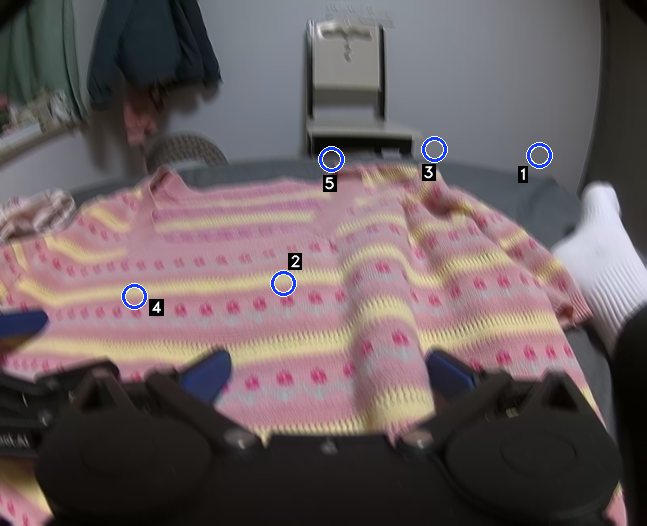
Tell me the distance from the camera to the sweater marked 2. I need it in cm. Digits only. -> 17.7
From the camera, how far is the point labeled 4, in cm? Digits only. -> 16.8
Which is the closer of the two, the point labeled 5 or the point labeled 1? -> point labeled 5
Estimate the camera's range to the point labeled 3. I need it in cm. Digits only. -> 152.5
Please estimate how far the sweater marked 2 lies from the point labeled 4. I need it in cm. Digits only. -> 10.1
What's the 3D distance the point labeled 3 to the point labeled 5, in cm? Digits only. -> 141.5
